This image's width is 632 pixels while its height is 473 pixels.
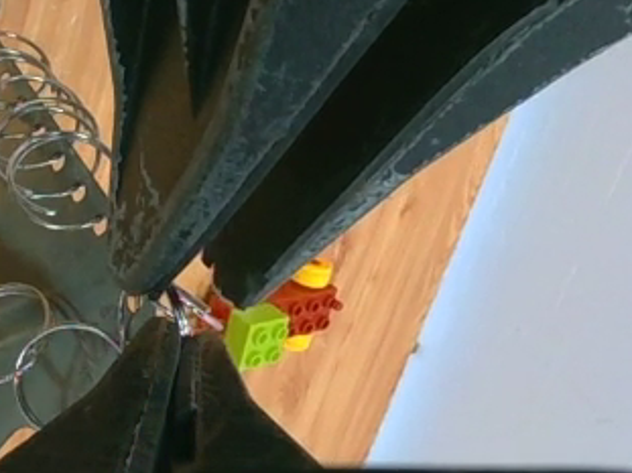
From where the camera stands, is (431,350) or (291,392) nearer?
(291,392)

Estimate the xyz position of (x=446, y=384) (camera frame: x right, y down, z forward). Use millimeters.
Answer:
(109, 127, 765)

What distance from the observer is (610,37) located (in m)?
0.102

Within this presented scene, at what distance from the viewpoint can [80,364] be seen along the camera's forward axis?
0.156 m

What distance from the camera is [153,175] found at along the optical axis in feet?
0.393

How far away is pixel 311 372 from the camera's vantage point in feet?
2.174

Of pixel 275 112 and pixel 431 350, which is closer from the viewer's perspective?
pixel 275 112

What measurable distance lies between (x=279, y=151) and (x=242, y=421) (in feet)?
0.107

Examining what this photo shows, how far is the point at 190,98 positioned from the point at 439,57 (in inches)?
1.26

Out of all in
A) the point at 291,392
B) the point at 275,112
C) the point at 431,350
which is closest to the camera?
the point at 275,112

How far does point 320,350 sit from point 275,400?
0.050 meters

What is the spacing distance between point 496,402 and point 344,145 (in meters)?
0.655

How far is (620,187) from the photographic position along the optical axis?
2.192 ft

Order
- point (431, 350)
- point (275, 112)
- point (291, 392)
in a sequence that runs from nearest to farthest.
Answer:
point (275, 112) → point (291, 392) → point (431, 350)

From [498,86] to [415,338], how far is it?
0.661 m

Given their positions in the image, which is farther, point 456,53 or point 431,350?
point 431,350

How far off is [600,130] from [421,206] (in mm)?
144

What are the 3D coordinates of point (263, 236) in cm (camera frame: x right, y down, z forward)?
(-0.8, 0.0, 12.7)

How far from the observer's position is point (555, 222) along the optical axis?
70.0cm

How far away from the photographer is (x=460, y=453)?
2.491 ft

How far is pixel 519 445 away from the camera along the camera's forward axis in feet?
2.376

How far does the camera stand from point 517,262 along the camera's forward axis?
0.722 metres

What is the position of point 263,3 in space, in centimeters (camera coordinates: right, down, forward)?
(-0.5, -2.3, 8.6)
